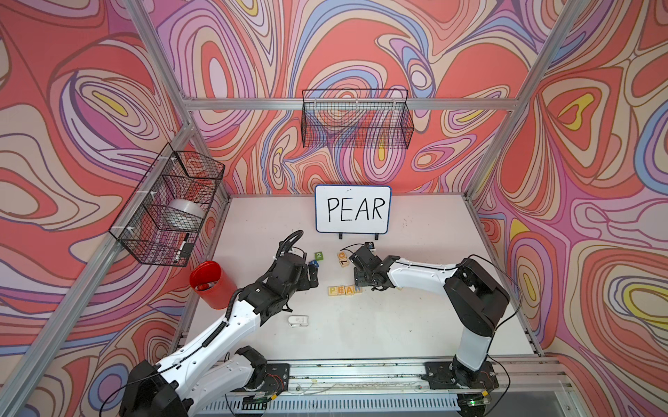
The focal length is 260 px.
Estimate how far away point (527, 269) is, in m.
0.888
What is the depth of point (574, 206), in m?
0.712
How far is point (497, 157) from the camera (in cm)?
106.2
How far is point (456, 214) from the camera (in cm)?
115.7
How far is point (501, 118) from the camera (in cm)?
97.3
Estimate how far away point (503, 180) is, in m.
1.034
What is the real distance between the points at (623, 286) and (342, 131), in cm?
92.9
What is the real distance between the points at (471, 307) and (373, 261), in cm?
30.7
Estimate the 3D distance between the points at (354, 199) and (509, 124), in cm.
65.0
